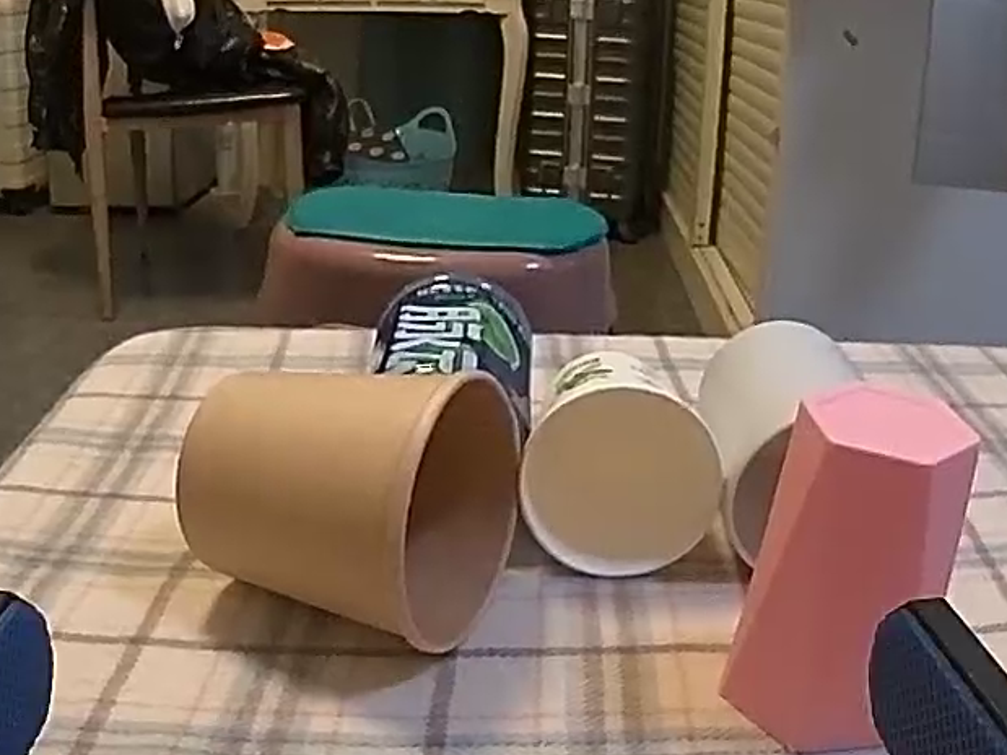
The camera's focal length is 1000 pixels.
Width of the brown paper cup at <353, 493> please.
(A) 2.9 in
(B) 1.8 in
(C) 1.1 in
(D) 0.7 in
A
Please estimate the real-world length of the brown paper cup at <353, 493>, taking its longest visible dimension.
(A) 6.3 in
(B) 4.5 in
B
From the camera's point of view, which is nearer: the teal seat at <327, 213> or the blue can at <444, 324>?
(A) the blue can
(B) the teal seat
A
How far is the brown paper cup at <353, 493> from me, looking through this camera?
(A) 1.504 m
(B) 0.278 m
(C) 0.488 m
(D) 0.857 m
B
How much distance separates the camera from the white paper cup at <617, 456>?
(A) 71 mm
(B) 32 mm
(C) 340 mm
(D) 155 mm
C
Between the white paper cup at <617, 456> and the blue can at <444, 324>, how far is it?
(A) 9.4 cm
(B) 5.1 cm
A
